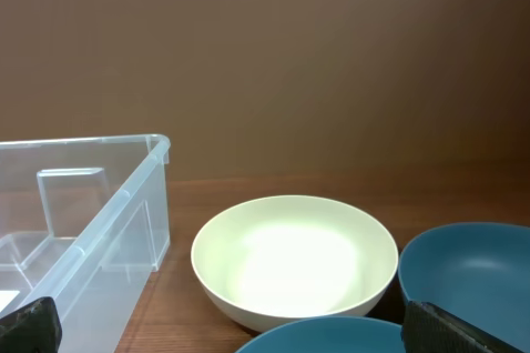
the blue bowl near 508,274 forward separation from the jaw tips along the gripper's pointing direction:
216 millimeters
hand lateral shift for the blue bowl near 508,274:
266 millimeters right
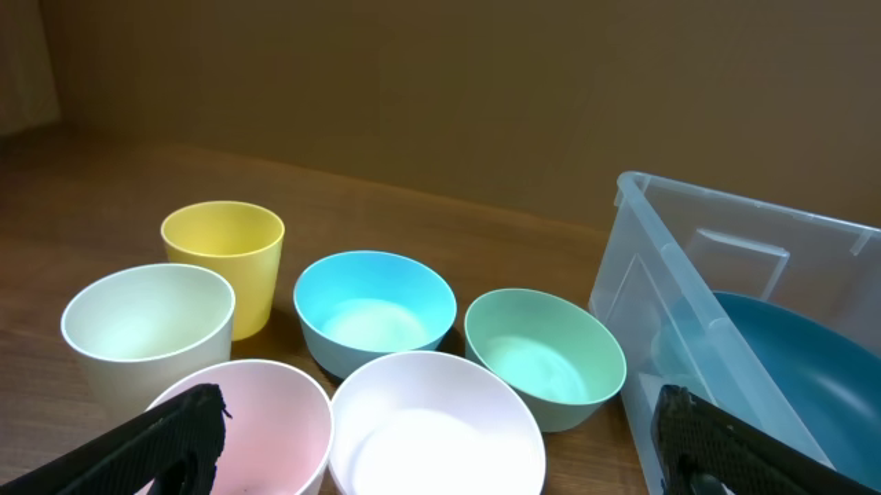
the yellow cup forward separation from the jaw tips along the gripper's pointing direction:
234 millimeters
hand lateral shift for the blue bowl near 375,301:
58 millimeters left
